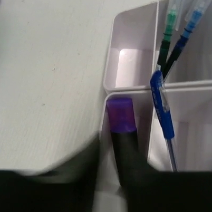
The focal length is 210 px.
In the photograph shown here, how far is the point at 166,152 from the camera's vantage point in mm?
242

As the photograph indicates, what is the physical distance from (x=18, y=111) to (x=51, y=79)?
6.3cm

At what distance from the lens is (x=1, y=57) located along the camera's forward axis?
0.324 metres

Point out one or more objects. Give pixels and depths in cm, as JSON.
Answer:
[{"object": "purple marker", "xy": [124, 126], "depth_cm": 19.1}]

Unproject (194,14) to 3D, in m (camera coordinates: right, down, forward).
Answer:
(0.084, -0.087, 0.192)

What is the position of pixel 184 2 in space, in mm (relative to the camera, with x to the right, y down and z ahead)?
(74, -98, 193)

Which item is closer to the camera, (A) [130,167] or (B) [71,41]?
(A) [130,167]

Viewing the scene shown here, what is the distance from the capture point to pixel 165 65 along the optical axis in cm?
22.9

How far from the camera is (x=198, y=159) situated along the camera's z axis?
0.627ft

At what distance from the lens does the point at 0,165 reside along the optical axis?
0.897ft

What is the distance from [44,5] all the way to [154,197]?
375 mm

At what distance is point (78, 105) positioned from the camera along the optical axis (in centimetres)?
28.4

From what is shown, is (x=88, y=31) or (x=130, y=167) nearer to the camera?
(x=130, y=167)

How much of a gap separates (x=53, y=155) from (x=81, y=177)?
20.9cm

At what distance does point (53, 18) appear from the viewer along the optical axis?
0.333 m

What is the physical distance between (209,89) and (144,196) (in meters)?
0.147

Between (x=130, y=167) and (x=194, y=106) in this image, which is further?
(x=194, y=106)

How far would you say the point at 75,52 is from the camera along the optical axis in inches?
12.18
